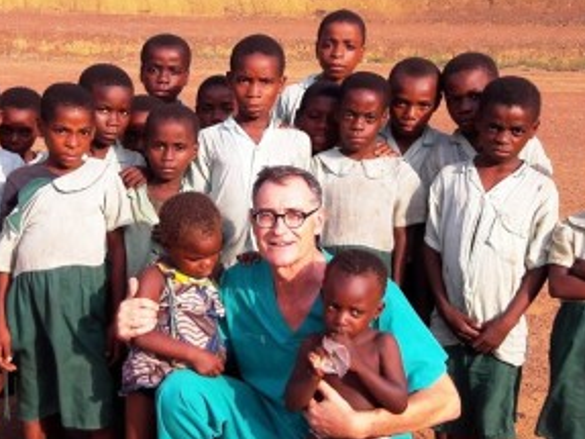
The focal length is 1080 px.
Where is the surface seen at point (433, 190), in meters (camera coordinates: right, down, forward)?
(0.54, -0.11, 4.19)

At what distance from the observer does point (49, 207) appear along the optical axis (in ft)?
13.0

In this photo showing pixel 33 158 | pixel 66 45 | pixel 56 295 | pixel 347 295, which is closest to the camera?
pixel 347 295

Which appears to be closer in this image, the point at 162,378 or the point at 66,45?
the point at 162,378

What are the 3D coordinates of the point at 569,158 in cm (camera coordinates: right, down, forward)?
(300, -66, 1193)

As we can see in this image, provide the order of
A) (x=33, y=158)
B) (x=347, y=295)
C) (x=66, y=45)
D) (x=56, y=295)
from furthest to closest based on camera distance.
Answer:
1. (x=66, y=45)
2. (x=33, y=158)
3. (x=56, y=295)
4. (x=347, y=295)

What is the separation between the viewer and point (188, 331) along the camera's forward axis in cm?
380

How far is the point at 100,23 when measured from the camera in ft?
72.9

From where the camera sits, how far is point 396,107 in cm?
443

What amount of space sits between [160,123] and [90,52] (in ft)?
52.0

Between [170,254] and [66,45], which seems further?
[66,45]

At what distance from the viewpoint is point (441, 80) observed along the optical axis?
4.49 m

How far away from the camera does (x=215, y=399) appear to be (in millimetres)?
3725

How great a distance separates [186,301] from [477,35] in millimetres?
19242

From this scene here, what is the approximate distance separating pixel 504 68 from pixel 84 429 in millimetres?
16099

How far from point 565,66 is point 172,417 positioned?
56.4 feet

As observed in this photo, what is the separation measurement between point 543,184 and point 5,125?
224 centimetres

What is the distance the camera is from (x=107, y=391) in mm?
4084

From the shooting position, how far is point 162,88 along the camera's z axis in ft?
16.3

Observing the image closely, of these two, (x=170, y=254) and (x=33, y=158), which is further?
(x=33, y=158)

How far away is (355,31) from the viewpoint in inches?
192

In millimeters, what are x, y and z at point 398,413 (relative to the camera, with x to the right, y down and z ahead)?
(342, 628, 3515)

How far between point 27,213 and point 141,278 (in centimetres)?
52
